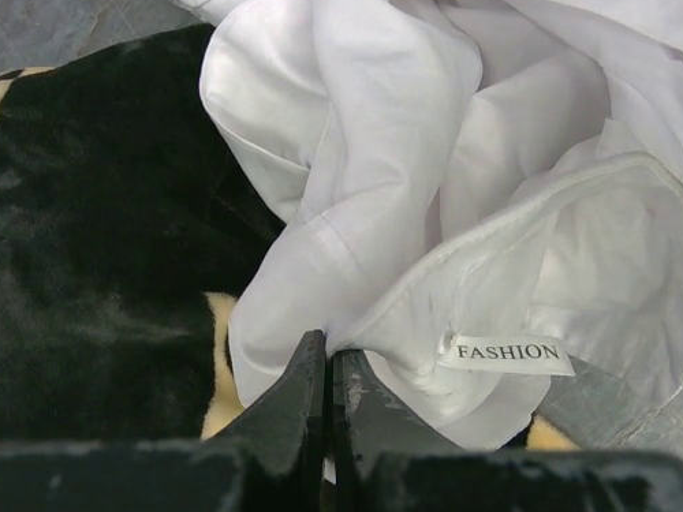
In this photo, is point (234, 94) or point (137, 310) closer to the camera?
point (137, 310)

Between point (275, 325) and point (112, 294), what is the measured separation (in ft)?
0.329

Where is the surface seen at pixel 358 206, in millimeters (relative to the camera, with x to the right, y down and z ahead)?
(6, -18, 198)

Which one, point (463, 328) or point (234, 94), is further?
point (234, 94)

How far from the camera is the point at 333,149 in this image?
0.779ft

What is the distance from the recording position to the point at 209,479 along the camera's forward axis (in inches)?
1.25

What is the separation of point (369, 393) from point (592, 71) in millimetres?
222

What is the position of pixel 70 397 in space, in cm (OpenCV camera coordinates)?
(-13.2, 6.9, 25.6)

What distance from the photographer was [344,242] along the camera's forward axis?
0.193 meters

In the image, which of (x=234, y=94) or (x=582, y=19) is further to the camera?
(x=234, y=94)

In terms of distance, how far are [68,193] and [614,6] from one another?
0.245m

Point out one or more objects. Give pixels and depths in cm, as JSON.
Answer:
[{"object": "collar", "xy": [406, 307], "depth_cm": 13.4}]

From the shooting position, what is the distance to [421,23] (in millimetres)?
222

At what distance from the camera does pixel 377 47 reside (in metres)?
0.219

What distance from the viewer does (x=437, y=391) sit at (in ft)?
0.516

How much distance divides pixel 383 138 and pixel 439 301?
0.083m

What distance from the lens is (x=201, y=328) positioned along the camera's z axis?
10.39 inches

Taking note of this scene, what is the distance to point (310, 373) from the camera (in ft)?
0.353
